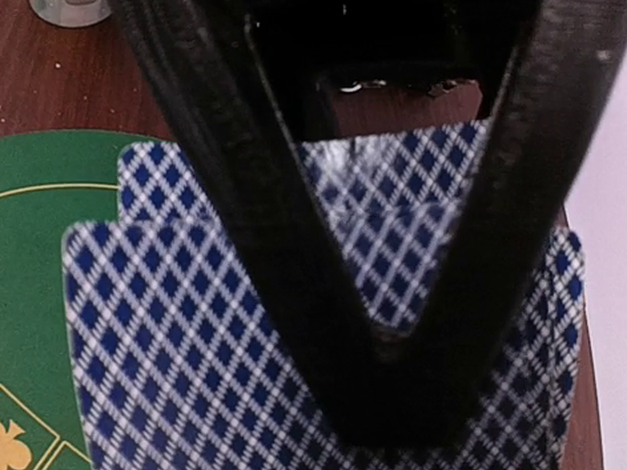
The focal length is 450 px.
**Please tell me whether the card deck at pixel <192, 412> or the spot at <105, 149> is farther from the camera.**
The spot at <105, 149>

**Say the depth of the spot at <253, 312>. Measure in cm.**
6 centimetres

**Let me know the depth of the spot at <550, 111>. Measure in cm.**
4 centimetres

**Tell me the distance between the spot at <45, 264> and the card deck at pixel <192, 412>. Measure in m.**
0.21 metres

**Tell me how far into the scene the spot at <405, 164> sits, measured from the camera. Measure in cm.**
6 centimetres

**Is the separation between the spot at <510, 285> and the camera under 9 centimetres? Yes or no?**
Yes

